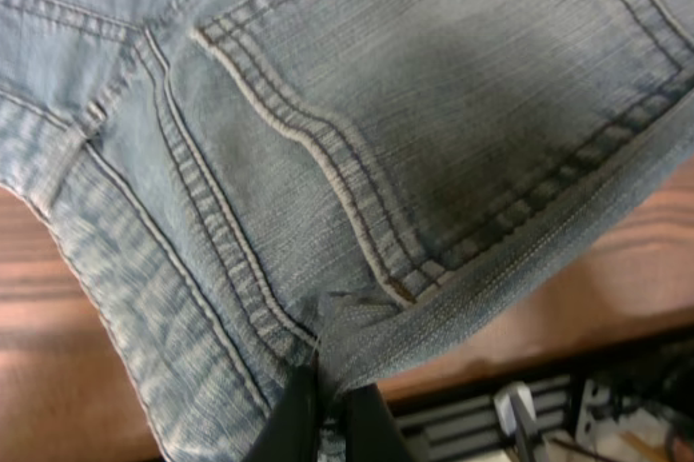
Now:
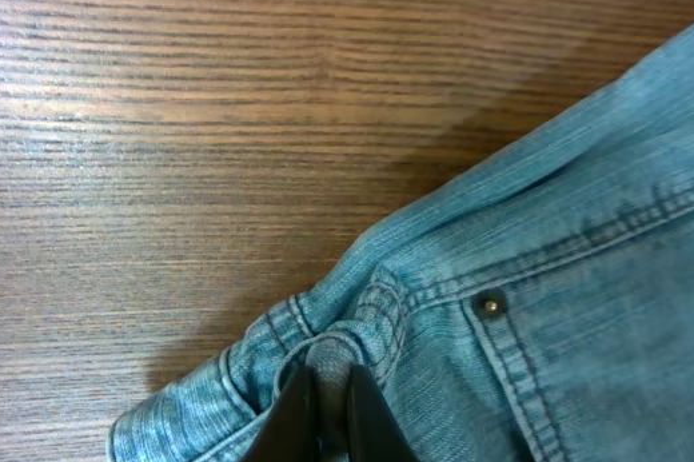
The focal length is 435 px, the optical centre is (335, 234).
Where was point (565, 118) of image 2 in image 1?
out of view
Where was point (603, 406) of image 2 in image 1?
out of view
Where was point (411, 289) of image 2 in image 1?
out of view
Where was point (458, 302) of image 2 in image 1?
out of view
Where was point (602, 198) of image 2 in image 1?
out of view
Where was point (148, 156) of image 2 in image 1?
out of view
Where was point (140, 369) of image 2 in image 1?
out of view
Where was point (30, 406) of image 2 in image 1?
out of view
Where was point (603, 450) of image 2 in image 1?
out of view
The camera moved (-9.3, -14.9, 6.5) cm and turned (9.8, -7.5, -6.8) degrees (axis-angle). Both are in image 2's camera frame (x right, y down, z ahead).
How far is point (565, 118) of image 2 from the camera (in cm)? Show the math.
Same point in image 1: out of view, so can't triangulate
Depth ≈ 12.1 cm
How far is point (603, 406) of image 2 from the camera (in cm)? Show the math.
Same point in image 1: out of view, so can't triangulate
Depth ≈ 13.5 cm
